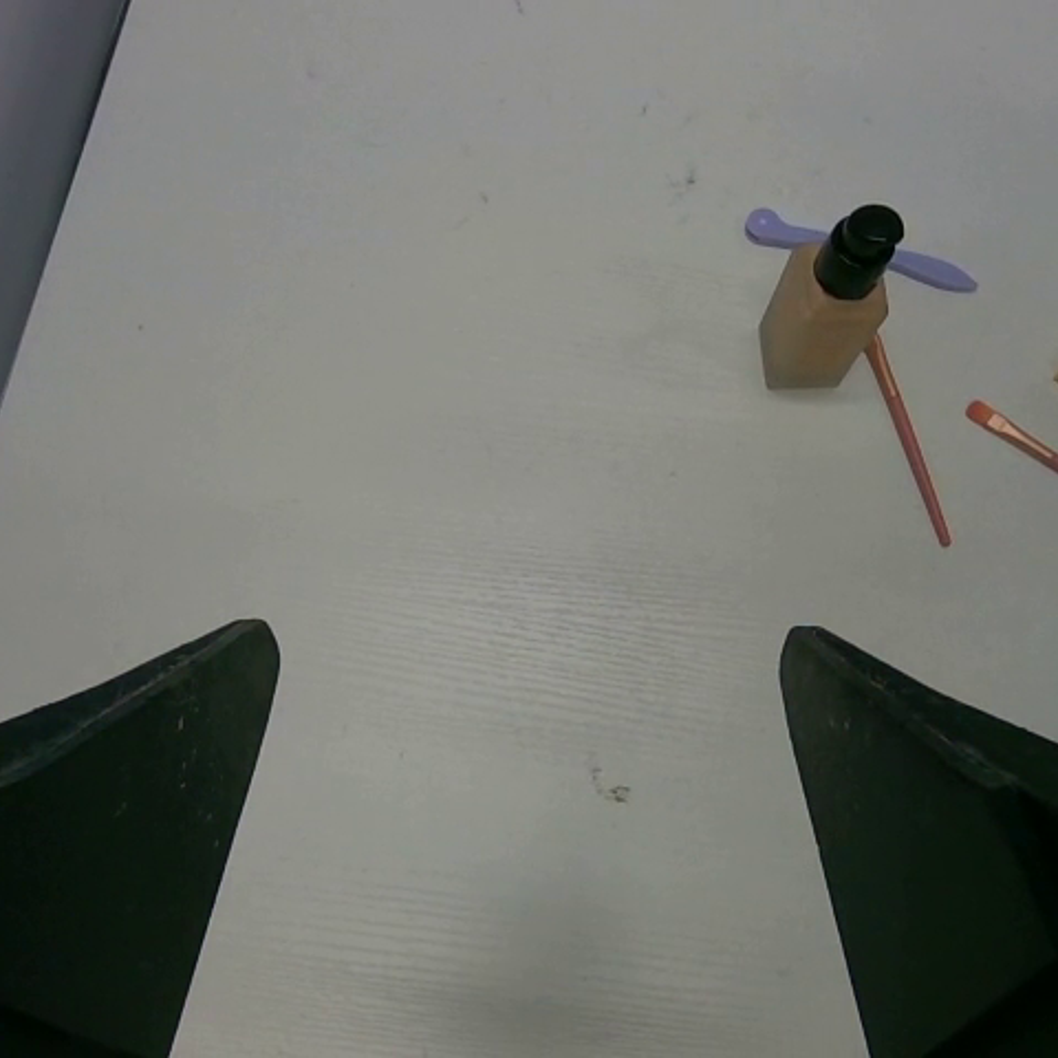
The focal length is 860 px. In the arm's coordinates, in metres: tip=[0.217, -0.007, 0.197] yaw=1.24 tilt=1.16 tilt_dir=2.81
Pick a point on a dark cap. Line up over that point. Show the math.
Dark cap: pixel (856, 254)
Going straight down, the gripper lands at: (545, 720)
Offset right in the image ≈ 0.102 m
Offset up in the image ≈ 0.144 m
Image right, in the arm's axes = (cos(yaw), sin(yaw)) = (cos(1.24), sin(1.24)) = (0.325, 0.946)
Image up, in the arm's axes = (-sin(yaw), cos(yaw)) = (-0.946, 0.325)
Move = offset right * image right + offset up * image up = 0.102 * (0.325, 0.946) + 0.144 * (-0.946, 0.325) = (-0.103, 0.143) m
New position = tip + move = (0.217, -0.007) + (-0.103, 0.143) = (0.114, 0.136) m
Length of the move = sqrt((-0.103)^2 + 0.143^2) = 0.176 m
Lined up before the move (within 0.02 m)? 0.176 >= 0.02, so no
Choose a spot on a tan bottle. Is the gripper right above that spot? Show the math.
Tan bottle: pixel (825, 314)
Going straight down, the gripper lands at: (545, 720)
Offset right in the image ≈ 0.099 m
Offset up in the image ≈ 0.139 m
Image right, in the arm's axes = (cos(yaw), sin(yaw)) = (cos(1.24), sin(1.24)) = (0.325, 0.946)
Image up, in the arm's axes = (-sin(yaw), cos(yaw)) = (-0.946, 0.325)
Move = offset right * image right + offset up * image up = 0.099 * (0.325, 0.946) + 0.139 * (-0.946, 0.325) = (-0.099, 0.139) m
New position = tip + move = (0.217, -0.007) + (-0.099, 0.139) = (0.118, 0.132) m
Length of the move = sqrt((-0.099)^2 + 0.139^2) = 0.171 m
Lined up (within 0.02 m)? 0.171 >= 0.02, so no
